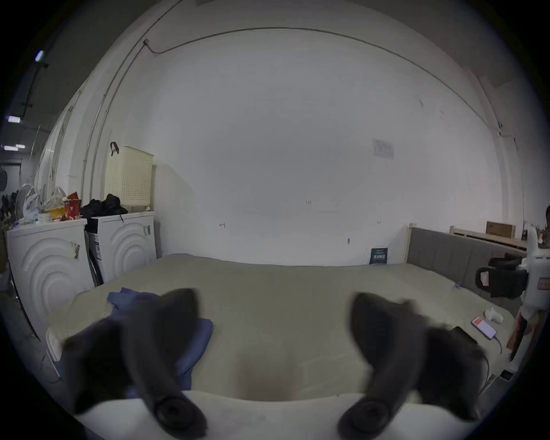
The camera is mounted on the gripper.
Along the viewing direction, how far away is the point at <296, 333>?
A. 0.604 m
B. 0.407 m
B. 0.407 m
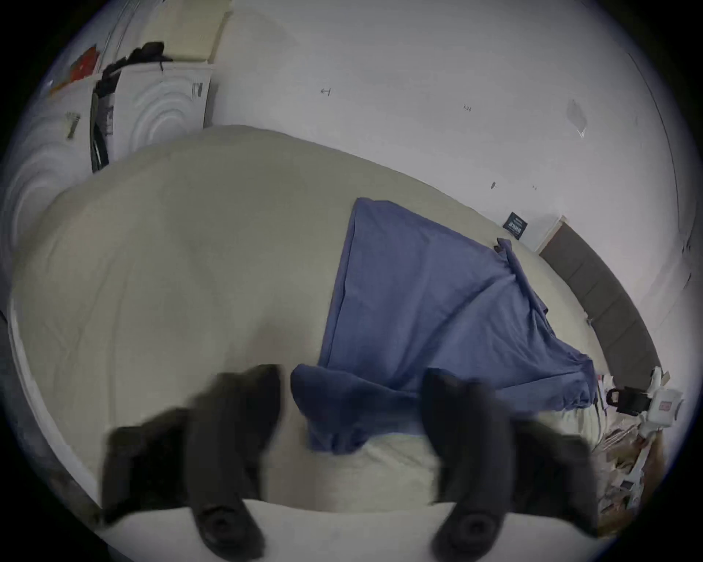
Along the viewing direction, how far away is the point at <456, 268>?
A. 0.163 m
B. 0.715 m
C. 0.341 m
C. 0.341 m
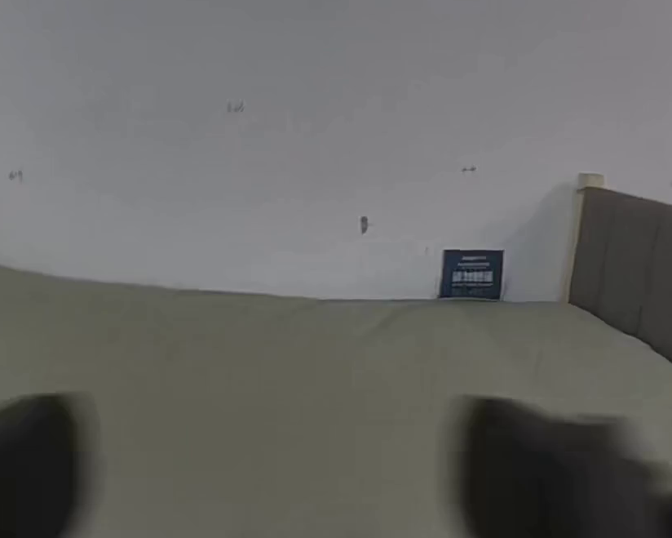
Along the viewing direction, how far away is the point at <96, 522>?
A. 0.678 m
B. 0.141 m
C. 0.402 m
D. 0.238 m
C. 0.402 m
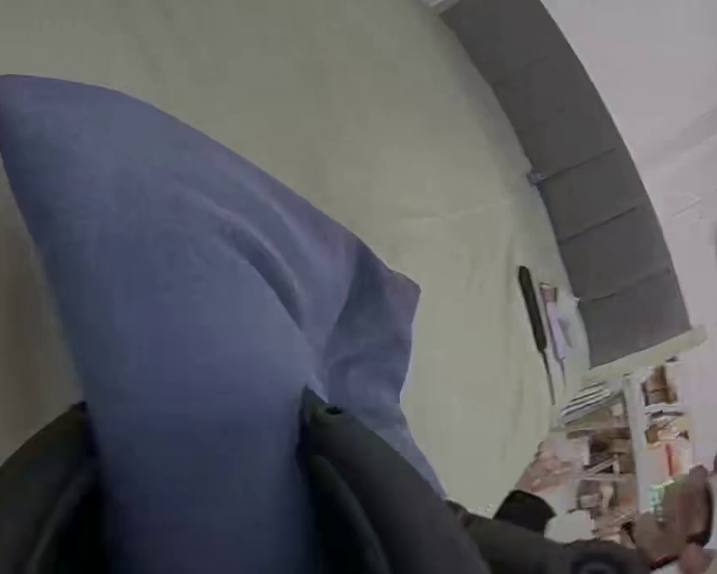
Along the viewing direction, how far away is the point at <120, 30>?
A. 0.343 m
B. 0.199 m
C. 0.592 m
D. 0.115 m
B. 0.199 m
